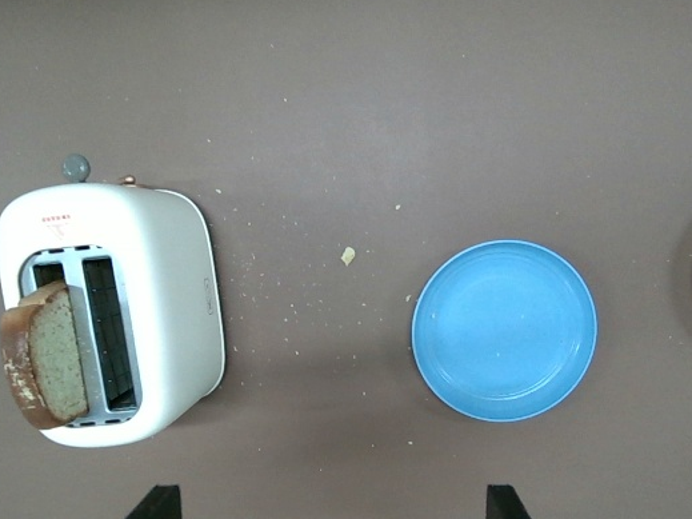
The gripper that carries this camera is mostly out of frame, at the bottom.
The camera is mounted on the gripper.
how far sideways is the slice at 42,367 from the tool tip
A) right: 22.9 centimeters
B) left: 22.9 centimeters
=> B
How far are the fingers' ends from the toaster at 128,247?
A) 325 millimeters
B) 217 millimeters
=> A
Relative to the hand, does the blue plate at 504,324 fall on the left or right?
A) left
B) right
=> B
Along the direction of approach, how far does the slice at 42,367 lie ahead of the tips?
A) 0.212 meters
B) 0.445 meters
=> A
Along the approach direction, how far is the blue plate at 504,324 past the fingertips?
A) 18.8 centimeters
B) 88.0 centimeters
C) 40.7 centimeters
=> C
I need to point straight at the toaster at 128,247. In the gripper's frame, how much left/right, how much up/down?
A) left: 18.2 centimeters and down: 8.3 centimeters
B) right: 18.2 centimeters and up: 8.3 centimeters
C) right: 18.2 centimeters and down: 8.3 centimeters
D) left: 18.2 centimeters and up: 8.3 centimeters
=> D
